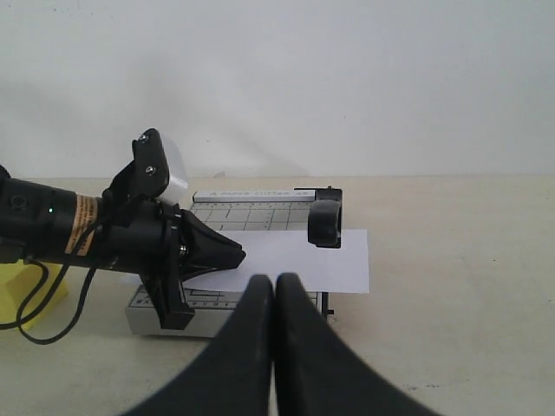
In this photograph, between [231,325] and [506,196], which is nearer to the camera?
[231,325]

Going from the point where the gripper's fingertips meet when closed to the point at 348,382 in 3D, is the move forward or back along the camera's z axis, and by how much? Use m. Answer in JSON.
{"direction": "back", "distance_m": 0.052}

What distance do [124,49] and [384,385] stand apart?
689mm

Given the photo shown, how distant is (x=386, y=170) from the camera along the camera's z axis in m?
0.691

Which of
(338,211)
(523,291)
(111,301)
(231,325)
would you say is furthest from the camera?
(111,301)

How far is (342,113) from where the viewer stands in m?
0.656

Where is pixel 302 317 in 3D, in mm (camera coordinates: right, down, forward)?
(6, 27, 91)

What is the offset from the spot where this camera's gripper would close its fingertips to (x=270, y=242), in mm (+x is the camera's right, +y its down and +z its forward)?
(-6, 26, 351)

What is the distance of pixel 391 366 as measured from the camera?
35.8 centimetres

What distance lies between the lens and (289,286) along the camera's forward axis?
4.17 inches

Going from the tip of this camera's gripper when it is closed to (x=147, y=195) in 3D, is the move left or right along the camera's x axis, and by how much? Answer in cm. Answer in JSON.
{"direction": "left", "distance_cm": 9.1}

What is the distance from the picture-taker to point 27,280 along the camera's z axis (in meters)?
0.426

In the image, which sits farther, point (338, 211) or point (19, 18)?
point (19, 18)

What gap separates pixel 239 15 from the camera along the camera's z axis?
611 millimetres

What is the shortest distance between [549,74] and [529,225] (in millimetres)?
220

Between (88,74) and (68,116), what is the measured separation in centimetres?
8.9

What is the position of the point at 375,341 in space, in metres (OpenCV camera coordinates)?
(0.088, 0.135, 0.384)

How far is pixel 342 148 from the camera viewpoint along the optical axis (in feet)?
2.244

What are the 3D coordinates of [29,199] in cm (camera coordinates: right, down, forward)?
(-17.2, 0.7, 30.1)

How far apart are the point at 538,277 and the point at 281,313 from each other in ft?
1.460

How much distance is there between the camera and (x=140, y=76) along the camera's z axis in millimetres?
677

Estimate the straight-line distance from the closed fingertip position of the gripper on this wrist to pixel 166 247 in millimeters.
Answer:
243

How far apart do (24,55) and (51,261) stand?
0.514m

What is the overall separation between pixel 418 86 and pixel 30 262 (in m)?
0.532

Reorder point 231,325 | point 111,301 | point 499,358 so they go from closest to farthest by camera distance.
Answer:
point 231,325 < point 499,358 < point 111,301

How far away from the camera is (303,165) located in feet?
2.322

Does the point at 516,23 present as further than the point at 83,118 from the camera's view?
No
